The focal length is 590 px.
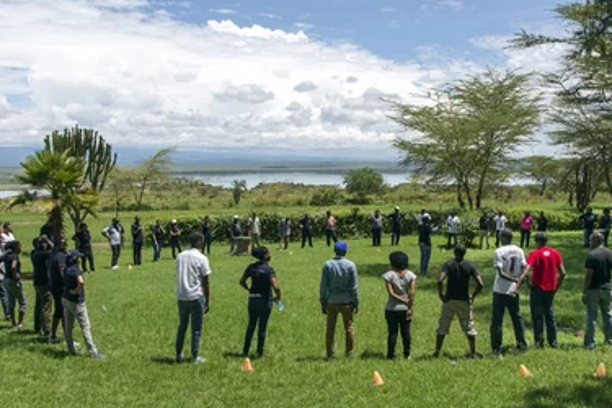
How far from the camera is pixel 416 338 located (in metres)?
10.1

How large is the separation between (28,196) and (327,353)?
13.6 metres

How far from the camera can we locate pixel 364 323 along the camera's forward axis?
1108cm

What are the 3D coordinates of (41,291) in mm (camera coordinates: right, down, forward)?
(-4587, 1523, 10515)

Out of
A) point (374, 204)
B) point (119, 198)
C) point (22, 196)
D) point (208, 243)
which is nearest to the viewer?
point (22, 196)

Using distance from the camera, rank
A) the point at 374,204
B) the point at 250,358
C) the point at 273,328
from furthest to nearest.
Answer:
the point at 374,204
the point at 273,328
the point at 250,358

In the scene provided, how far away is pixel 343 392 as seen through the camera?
7011mm

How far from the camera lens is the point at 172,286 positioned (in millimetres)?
15833

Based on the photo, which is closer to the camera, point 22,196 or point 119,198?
point 22,196

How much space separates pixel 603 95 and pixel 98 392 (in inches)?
1012

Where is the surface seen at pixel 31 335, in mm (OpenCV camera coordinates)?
(-4916, 2366, 10867)

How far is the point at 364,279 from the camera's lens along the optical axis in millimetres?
16813

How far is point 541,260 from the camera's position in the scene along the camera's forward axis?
28.9 ft

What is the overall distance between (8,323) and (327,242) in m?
17.8

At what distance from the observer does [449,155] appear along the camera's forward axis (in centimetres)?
4132

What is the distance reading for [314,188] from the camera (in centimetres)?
6686

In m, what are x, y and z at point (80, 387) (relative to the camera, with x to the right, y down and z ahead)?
(-2.86, 2.34, 7.66)

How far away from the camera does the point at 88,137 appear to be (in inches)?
1214

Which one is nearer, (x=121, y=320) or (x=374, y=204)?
(x=121, y=320)

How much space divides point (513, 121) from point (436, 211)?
11.3 m

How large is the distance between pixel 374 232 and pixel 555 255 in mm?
17378

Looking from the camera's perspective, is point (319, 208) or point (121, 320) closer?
point (121, 320)

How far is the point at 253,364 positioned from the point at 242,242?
1695 cm
